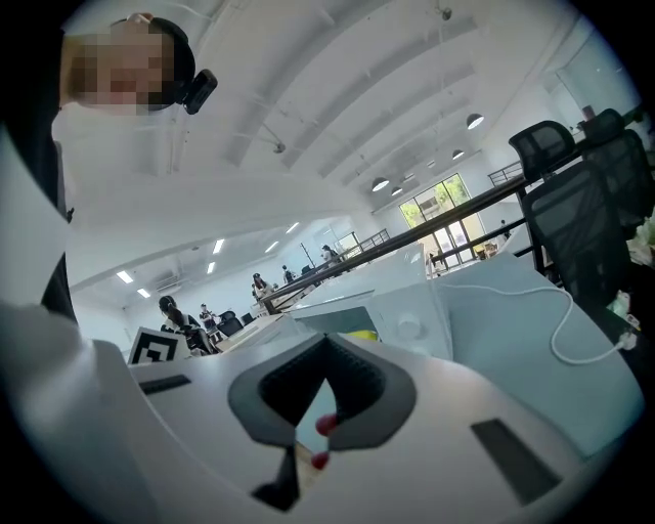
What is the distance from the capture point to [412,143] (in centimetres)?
430.7

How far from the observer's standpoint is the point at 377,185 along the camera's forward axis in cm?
392.7

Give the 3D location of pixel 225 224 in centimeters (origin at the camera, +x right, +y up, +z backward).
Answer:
(-165.1, 54.9, -221.1)

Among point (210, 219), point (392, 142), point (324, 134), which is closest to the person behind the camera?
point (210, 219)

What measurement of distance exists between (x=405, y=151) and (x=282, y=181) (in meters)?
4.581

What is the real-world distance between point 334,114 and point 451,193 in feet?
17.517

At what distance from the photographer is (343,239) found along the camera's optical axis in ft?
17.585

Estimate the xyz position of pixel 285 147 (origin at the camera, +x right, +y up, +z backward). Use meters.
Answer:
(-0.654, 1.683, -2.020)

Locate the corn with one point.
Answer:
(360, 335)

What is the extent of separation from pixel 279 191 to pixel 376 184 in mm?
2536

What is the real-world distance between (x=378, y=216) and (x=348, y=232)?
6.530 feet

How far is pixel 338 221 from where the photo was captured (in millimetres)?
5399

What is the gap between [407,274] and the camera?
276 millimetres

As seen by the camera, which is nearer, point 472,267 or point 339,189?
point 472,267

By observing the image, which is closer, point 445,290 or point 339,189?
point 445,290

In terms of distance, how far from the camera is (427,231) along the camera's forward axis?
2.775ft

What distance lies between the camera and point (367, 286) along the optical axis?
0.342 metres

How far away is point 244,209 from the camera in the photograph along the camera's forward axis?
99.63 inches
